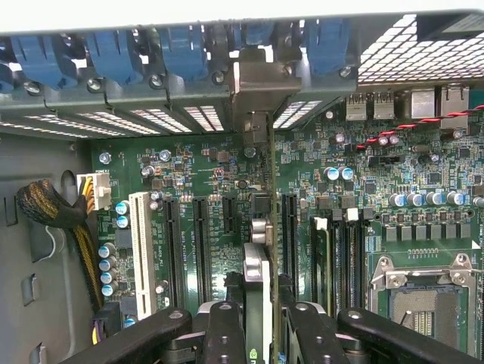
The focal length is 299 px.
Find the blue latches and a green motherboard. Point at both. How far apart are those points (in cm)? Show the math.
Blue latches: at (182, 53), depth ≈ 8.4 cm
Green motherboard: at (197, 174), depth ≈ 20.7 cm
Gap across the image ≈ 3.3 cm
Depth gap = 20.7 - 8.4 = 12.3 cm
Total distance = √(gap across the image² + depth gap²) = √(3.3² + 12.3²) = 12.7 cm
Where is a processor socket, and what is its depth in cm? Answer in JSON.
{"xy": [424, 304], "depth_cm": 21.3}
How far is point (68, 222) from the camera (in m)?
0.15
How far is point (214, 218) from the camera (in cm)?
20.9
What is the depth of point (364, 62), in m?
0.13
